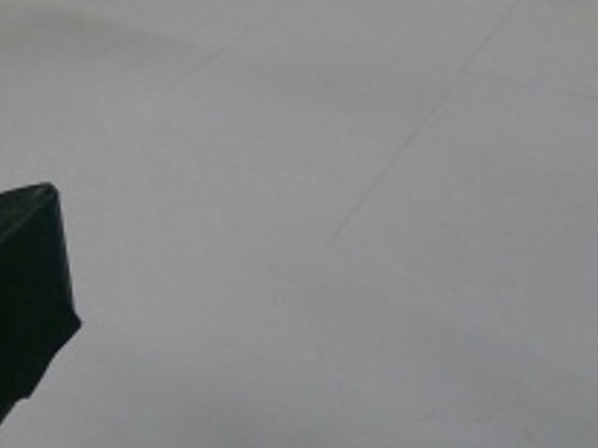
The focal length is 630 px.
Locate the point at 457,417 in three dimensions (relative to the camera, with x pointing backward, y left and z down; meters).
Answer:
(-0.155, -0.039, 0.047)

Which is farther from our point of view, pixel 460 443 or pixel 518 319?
pixel 518 319

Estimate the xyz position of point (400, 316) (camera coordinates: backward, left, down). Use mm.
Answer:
(-181, -29, 26)

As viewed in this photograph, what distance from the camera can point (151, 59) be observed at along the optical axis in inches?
12.51

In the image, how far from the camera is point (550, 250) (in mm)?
198

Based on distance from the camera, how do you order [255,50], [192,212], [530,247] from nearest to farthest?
[530,247] < [192,212] < [255,50]

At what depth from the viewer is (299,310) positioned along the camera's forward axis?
0.185 metres

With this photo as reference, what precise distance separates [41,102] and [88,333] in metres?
0.148

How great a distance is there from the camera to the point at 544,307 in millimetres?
180

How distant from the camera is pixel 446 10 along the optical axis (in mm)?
348

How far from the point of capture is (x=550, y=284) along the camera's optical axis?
0.611 ft

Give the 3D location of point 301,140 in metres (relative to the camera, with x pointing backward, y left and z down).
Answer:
(-0.253, -0.001, -0.034)

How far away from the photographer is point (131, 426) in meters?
0.159

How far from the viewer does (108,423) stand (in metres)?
0.160

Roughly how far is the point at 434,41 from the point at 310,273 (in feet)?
0.581

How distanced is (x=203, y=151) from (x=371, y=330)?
0.110 metres

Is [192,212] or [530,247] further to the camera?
[192,212]

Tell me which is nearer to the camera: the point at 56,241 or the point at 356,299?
the point at 56,241

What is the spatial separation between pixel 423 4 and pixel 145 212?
22.2cm

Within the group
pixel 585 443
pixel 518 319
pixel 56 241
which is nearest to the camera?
pixel 56 241

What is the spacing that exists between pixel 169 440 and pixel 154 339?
0.033 metres

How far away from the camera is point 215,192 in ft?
0.752

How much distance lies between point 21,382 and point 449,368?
0.380 ft
